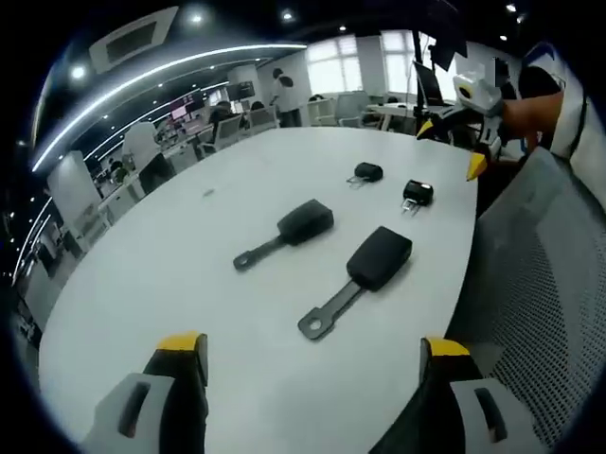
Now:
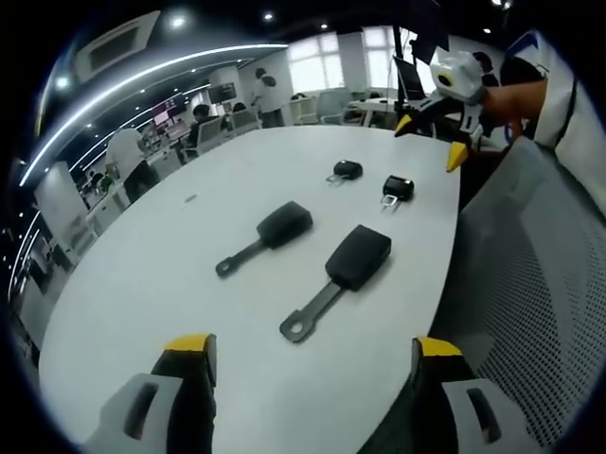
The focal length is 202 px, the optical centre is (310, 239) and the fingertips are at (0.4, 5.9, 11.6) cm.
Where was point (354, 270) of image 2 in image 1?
[375, 270]
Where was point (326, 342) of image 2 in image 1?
[344, 341]
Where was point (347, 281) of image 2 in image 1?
[368, 281]
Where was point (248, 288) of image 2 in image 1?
[266, 284]
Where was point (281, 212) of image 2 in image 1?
[303, 209]
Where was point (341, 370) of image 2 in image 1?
[357, 369]
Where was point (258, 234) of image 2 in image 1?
[279, 230]
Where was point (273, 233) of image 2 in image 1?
[293, 230]
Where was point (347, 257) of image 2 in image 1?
[369, 257]
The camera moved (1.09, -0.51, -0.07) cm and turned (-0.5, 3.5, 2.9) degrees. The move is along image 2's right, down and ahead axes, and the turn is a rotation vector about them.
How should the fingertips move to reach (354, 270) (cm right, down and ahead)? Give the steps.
In image 1: (375, 270)
Lens distortion: small
Corrected for the turn = (375, 270) rotated by (0.5, -3.5, -2.9) degrees = (363, 265)
Disparity in x = 363 − 354 = 9 px, too small to triangulate
Depth by eye ≈ 20.9 cm
Right of the camera = (x − centre x) × depth / focal length = (354 − 310) × 20.9 / 202 = 4.6 cm
Down from the camera = (y − centre y) × depth / focal length = (270 − 239) × 20.9 / 202 = 3.2 cm
From the fingertips = (right, down, depth) − fingertips = (4.6, 3.2, 20.9) − (0.4, 5.9, 11.6) = (4.2, -2.7, 9.3) cm
Between the fingers? no
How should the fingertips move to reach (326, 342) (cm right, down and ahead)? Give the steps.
In image 1: (344, 341)
Lens distortion: too large to triangulate
Depth by eye ≈ 17.3 cm
Right of the camera ≈ 1.5 cm
Down from the camera ≈ 9.8 cm
From the fingertips = (right, down, depth) − fingertips = (1.5, 9.8, 17.3) − (0.4, 5.9, 11.6) = (1.1, 3.9, 5.7) cm
Between the fingers? no
